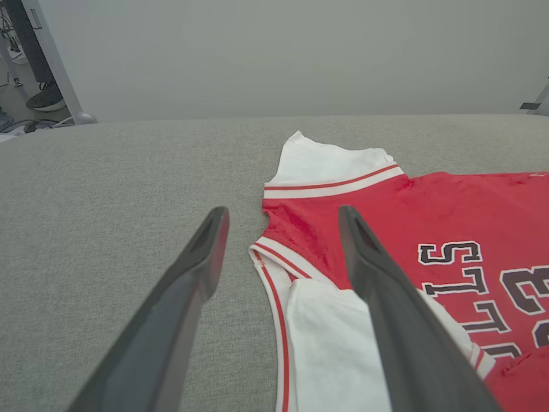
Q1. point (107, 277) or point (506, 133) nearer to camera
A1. Point (107, 277).

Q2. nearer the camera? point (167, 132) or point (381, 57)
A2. Point (167, 132).

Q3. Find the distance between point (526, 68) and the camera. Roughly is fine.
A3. 26in.

